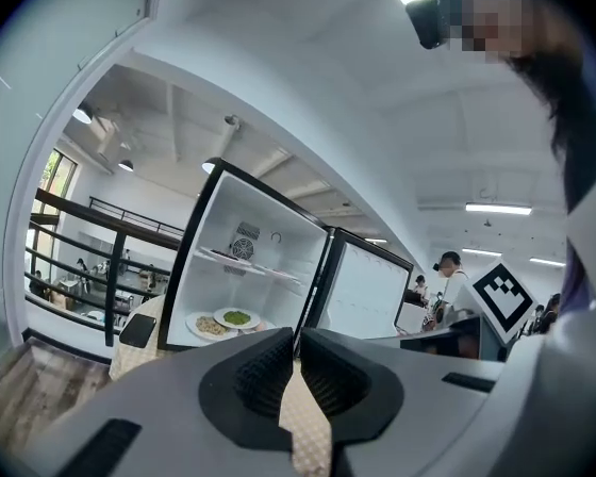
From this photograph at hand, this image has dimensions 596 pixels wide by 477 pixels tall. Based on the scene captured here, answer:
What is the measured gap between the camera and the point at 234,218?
55.0cm

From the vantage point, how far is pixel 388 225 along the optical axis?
260.8 centimetres

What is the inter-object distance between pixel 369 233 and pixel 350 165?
3.662 m

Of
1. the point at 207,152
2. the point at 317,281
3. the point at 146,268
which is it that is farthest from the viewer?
the point at 207,152

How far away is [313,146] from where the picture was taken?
152.2 centimetres

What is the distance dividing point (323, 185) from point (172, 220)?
16.234 feet

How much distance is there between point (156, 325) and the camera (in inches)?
14.12

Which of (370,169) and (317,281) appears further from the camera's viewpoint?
(370,169)

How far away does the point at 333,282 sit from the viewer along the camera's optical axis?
498mm

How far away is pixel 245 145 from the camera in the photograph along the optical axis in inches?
142.75

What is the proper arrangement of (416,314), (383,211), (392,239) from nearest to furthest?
(416,314), (383,211), (392,239)

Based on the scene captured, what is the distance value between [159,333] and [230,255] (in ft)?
1.095

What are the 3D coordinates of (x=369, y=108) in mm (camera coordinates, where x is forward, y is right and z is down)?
(2070, 1142, -2092)

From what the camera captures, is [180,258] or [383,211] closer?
[180,258]

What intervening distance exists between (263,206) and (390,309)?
0.610m

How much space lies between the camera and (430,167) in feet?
8.437

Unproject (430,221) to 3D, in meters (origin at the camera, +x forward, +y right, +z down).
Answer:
(3.921, 3.836, -0.520)

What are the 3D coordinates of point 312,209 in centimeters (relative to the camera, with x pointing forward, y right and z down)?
(529.6, 47.7, -97.5)

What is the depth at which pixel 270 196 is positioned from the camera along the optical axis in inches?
16.15

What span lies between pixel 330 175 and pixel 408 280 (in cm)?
152.3

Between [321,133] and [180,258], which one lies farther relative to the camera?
[321,133]

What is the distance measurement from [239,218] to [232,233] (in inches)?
2.38

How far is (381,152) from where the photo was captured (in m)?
2.372
